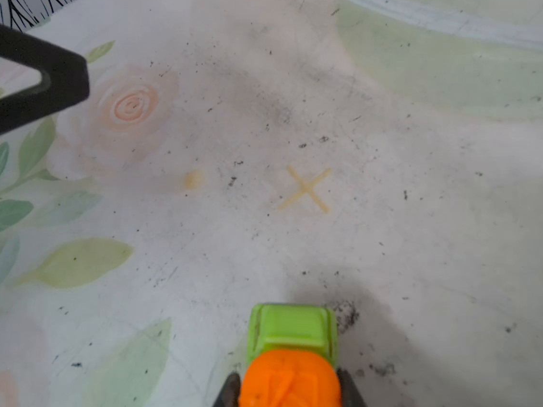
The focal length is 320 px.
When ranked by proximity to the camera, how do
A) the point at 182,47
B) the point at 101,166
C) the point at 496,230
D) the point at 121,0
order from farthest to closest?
the point at 121,0 → the point at 182,47 → the point at 101,166 → the point at 496,230

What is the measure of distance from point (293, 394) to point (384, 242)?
80 millimetres

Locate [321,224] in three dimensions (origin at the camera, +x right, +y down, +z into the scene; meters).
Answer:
(0.023, 0.009, 0.147)

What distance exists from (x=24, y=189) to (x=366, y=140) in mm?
208

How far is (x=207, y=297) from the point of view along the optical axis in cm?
14.5

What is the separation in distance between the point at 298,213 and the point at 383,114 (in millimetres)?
69

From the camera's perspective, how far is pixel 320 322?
0.299 ft

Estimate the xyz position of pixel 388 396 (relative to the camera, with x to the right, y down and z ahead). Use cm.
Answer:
(4.2, 6.4, 11.1)

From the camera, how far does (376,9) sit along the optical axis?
208mm

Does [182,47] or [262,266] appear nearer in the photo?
[262,266]

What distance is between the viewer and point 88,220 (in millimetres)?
184

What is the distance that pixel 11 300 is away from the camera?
0.564 ft

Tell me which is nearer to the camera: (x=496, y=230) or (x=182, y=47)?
(x=496, y=230)

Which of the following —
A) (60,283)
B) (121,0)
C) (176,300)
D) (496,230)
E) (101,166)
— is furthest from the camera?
(121,0)

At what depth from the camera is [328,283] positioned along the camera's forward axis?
134 millimetres

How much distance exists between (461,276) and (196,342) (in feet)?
0.363

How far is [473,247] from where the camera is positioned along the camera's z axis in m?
0.126

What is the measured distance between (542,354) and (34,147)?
0.291m

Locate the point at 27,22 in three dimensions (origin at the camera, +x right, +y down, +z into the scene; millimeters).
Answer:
(-255, -178, 354)

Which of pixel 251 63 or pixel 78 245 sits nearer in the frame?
pixel 78 245

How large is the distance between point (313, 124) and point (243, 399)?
0.133 metres

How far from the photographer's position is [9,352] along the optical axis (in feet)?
0.518

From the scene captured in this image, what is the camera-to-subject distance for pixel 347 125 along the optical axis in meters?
0.170
